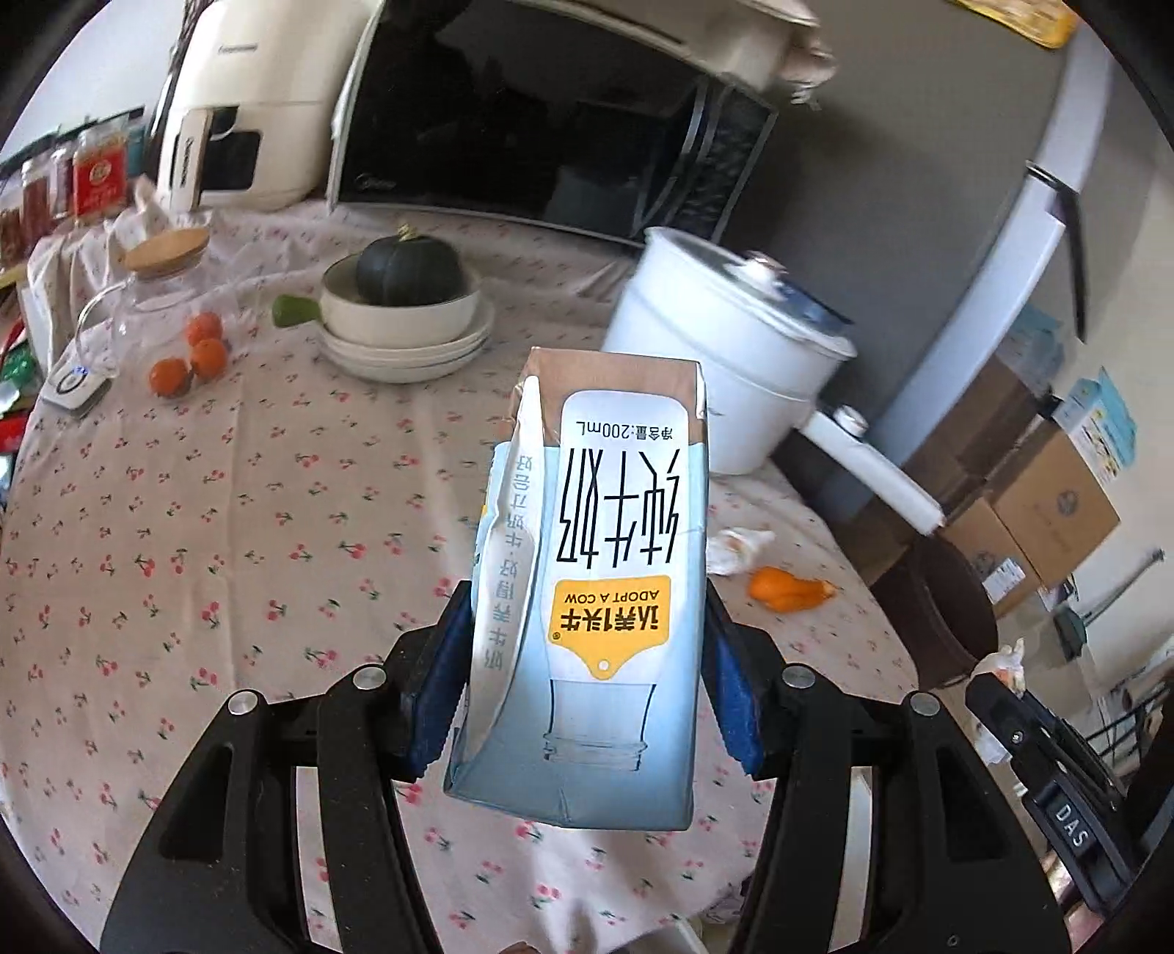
<question>the light blue carton seen at (564, 743) how wide
Measure in cm.</question>
<answer>5.2 cm.</answer>
